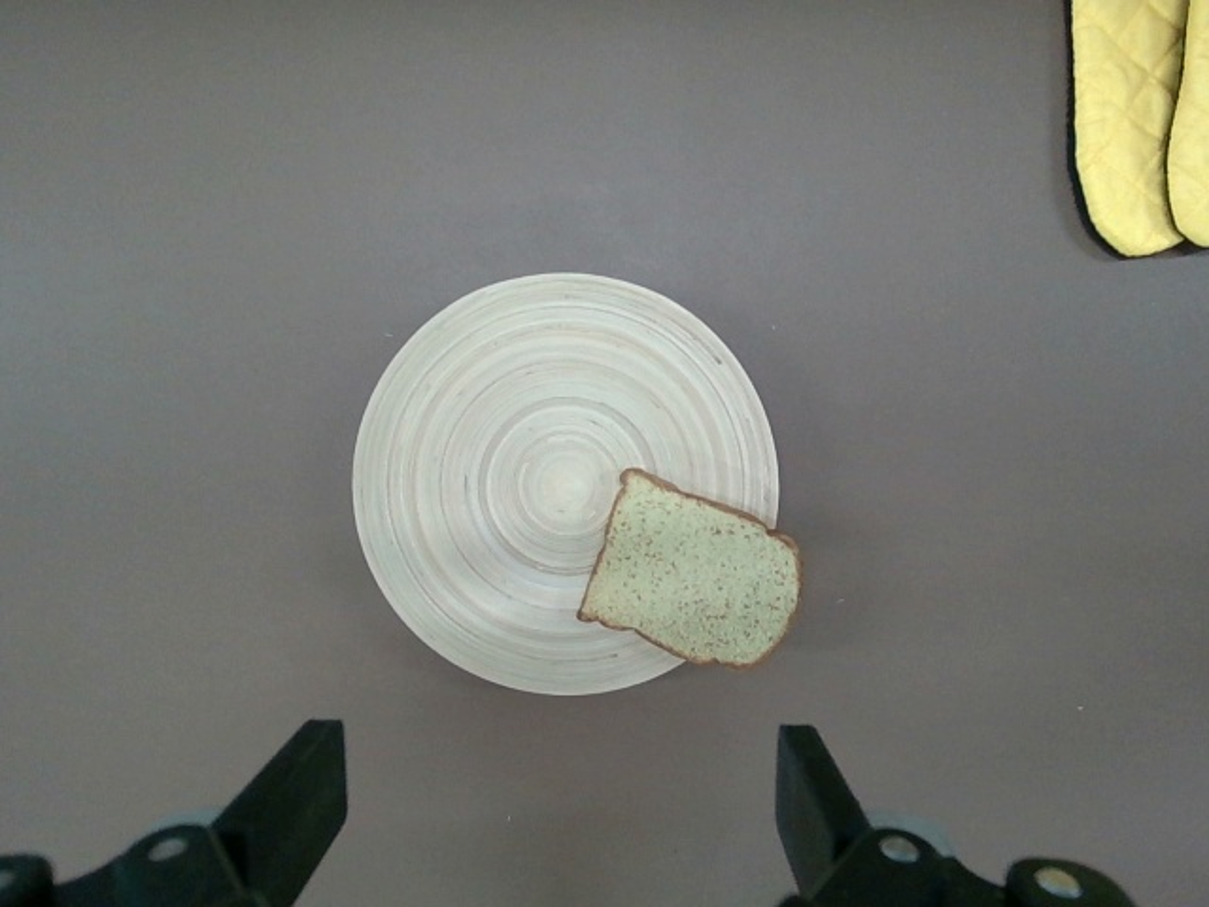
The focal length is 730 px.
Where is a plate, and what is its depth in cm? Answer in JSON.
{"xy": [512, 475], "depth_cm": 54.1}
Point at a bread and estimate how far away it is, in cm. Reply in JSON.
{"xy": [694, 573], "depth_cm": 50.8}
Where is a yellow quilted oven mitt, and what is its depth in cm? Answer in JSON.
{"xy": [1134, 123], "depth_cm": 49.8}
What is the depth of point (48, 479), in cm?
55.0
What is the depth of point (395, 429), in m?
0.52
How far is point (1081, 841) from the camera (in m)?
0.58
